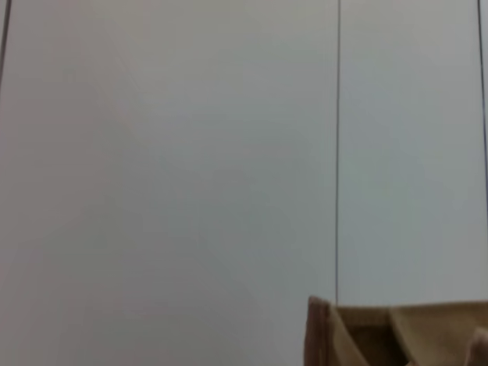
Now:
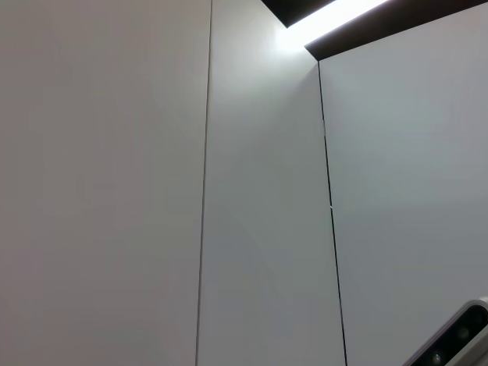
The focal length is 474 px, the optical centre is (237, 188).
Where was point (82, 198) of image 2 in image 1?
[222, 22]
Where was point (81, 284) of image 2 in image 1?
[230, 106]
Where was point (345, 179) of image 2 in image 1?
out of view
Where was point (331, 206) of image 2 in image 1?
[478, 30]
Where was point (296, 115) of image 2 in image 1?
out of view
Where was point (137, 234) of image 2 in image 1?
[276, 59]
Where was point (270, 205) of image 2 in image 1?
[409, 29]
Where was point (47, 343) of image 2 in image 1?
[208, 157]
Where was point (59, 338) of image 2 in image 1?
[218, 153]
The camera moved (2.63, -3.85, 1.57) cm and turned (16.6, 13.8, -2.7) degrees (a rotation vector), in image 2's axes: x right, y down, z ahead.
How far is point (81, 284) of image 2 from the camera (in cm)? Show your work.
Match in image 1: (230, 106)
Lens distortion: small
With the camera's turn undone = (230, 106) rotated by (-16.6, -13.8, 2.7) degrees = (114, 242)
Disparity in y = 242 - 284 = -42 px
Pixels from centre = 242 - 188 = 54 px
Depth = (focal length * move down - pixels from centre * move ahead) / disparity = (474 * (-3.85) - 54 * 1.57) / (-42) = (-1824.9 - 84.78) / (-42) = -1909.68 / (-42) = 45.5 cm
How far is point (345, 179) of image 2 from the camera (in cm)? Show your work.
Match in image 1: out of view, so can't triangulate
Depth ≈ 106.1 cm
